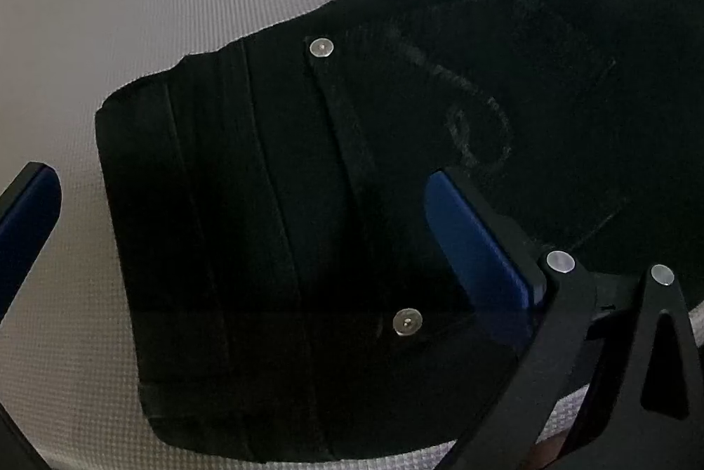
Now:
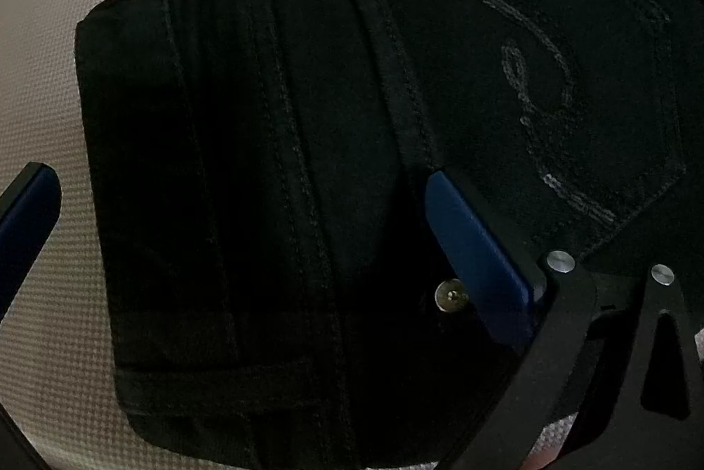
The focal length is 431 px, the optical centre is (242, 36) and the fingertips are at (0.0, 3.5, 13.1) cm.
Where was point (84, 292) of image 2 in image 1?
[113, 331]
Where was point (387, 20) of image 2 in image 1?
[345, 99]
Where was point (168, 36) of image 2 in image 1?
[169, 122]
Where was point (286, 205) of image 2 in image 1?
[267, 255]
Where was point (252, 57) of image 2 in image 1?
[235, 138]
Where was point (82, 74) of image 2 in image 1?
[103, 157]
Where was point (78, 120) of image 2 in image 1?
[102, 190]
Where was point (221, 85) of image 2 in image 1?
[212, 161]
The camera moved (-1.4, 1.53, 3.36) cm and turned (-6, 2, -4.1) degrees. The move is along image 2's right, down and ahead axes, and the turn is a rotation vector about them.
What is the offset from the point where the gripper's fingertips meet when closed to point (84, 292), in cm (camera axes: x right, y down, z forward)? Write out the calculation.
Same point in image 1: (113, 331)
Lens distortion: too large to triangulate
Depth by eye: about 14.9 cm
Right of the camera: about -6.6 cm
Down from the camera: about 10.8 cm
Offset = (right, down, depth) - fingertips = (-6.6, 10.8, 14.9) - (0.0, 3.5, 13.1) = (-6.6, 7.3, 1.8) cm
Between the fingers? no
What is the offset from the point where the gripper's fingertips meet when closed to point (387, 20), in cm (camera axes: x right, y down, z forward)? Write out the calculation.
Same point in image 1: (345, 99)
Lens distortion: small
With the camera's turn undone = (345, 99) rotated by (6, -2, 4.1) degrees = (325, 60)
Parallax in x = 325 - 387 = -62 px
Pixels from centre = 325 - 242 = 83 px
Depth = (focal length * move right - pixels from centre * move ahead) / parallax = (431 * (-1.4) - 83 * 3.36) / (-62) = (-603.4 - 278.88) / (-62) = -882.28 / (-62) = 14.2 cm
Right of the camera: about 5.0 cm
Down from the camera: about -0.5 cm
Offset = (right, down, depth) - fingertips = (5.0, -0.5, 14.2) - (0.0, 3.5, 13.1) = (5.0, -4.0, 1.1) cm
Between the fingers? no
